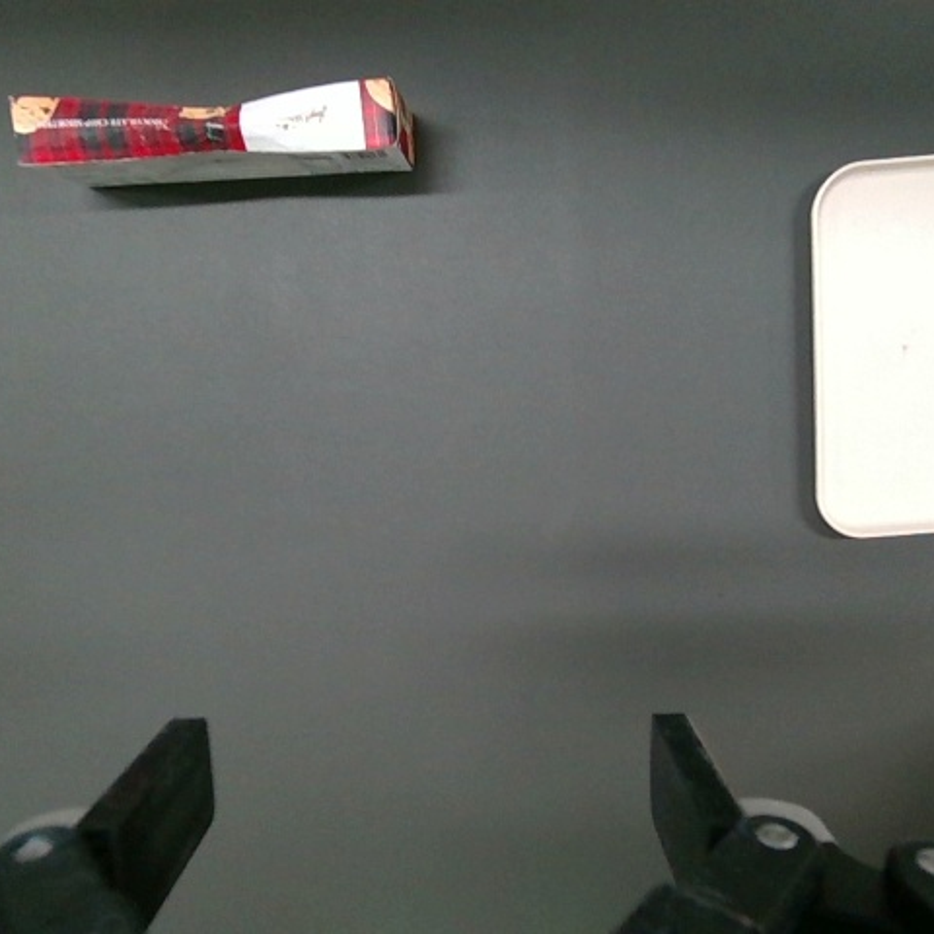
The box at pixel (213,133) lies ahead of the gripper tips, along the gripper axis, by 32.5 cm.
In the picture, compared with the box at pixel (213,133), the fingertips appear lower.
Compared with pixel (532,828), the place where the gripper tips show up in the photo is higher.
